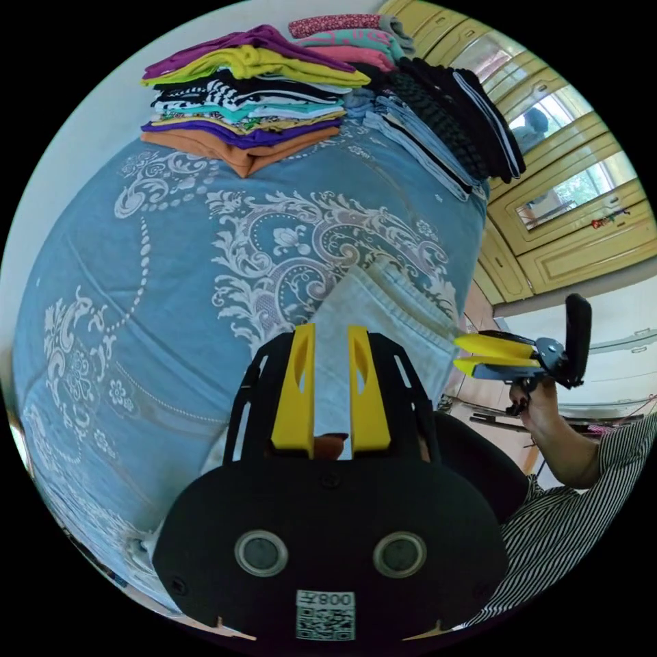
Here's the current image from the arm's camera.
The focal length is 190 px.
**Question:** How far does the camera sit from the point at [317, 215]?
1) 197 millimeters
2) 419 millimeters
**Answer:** 2

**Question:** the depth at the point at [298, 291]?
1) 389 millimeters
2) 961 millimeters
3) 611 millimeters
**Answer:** 1

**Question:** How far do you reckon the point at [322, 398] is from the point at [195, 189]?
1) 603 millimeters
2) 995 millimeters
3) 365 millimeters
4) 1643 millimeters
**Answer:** 1

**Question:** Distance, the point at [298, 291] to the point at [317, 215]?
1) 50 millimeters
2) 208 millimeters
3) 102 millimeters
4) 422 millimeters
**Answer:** 2

